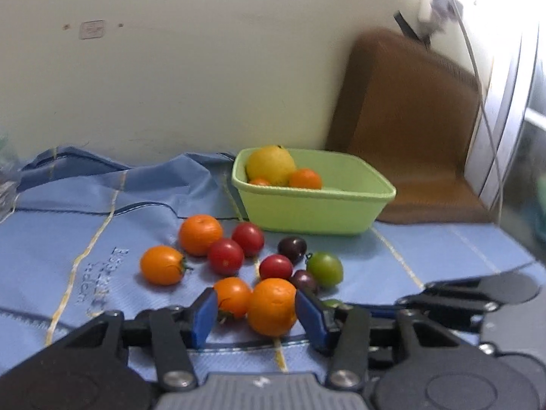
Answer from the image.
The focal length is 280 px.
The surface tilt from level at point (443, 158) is 88 degrees.
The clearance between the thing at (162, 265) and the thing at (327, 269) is 9 centimeters.
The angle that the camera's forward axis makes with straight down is 63 degrees.
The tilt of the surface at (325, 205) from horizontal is 73 degrees.
